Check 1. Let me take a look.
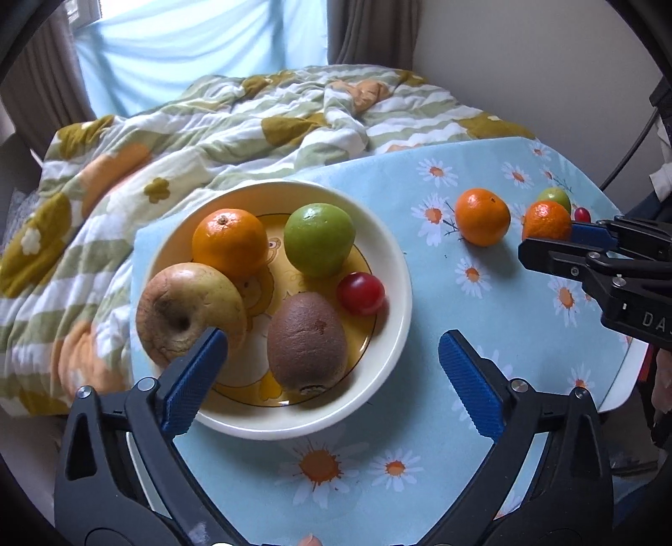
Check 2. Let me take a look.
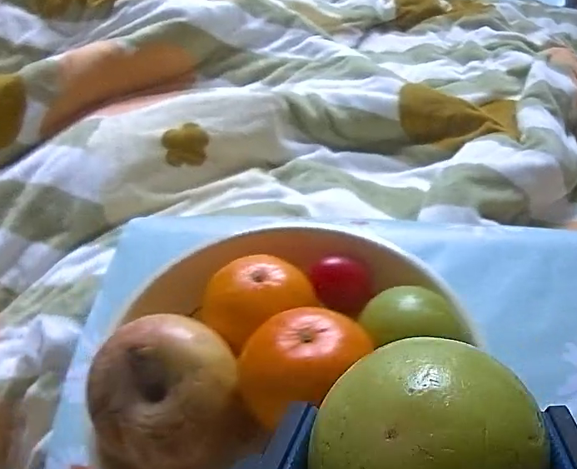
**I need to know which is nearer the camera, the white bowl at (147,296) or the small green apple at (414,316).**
Between the white bowl at (147,296) and the small green apple at (414,316), the lens is nearest to the small green apple.

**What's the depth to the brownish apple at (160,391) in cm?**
The brownish apple at (160,391) appears at a camera distance of 20.2 centimeters.

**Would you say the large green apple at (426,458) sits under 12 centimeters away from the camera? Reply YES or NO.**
YES

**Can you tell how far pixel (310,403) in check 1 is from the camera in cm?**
The z-distance from the camera to pixel (310,403) in check 1 is 14.4 centimeters.

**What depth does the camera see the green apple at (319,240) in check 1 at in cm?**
In camera coordinates, the green apple at (319,240) in check 1 has a depth of 16.7 centimeters.

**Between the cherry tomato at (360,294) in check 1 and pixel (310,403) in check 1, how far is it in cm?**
The distance from pixel (310,403) in check 1 to the cherry tomato at (360,294) in check 1 is 7.9 centimeters.

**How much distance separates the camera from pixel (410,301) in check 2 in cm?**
The range from the camera to pixel (410,301) in check 2 is 23.0 centimeters.

